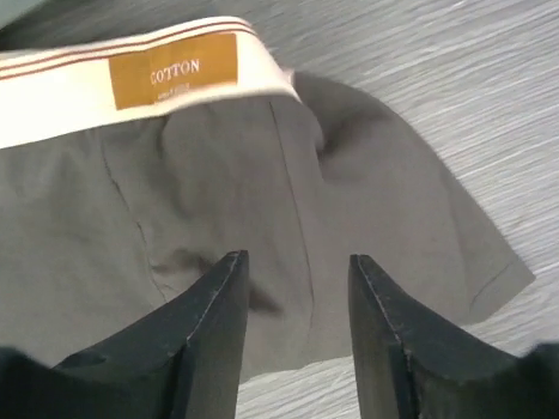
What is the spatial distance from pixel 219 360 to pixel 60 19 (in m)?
0.215

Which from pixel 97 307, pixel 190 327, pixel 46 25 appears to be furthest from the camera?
pixel 97 307

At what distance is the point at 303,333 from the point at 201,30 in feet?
0.533

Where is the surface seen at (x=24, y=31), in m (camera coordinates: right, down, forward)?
(-0.122, -0.086, 0.253)

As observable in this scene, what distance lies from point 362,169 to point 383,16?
7.8 cm

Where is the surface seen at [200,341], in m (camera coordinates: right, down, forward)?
(-0.013, 0.021, 0.085)

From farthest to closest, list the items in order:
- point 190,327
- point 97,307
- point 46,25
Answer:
point 97,307 → point 46,25 → point 190,327

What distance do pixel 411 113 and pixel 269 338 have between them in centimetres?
14.1

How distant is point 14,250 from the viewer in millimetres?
275

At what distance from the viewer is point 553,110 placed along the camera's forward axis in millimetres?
269

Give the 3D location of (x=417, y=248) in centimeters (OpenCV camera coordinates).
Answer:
(7.4, 2.1, 27.3)

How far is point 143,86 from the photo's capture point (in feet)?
0.715

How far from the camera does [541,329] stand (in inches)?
11.59

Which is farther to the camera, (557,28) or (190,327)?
(557,28)

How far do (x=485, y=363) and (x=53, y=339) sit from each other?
10.45 inches

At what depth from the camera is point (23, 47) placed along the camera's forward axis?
255 millimetres

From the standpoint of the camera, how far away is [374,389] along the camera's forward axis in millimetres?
99

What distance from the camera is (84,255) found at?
0.905 feet

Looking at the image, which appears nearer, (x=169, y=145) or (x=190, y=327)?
(x=190, y=327)

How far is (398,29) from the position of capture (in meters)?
0.259

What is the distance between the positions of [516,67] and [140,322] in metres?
0.246

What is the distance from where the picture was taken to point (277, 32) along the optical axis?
0.844 ft
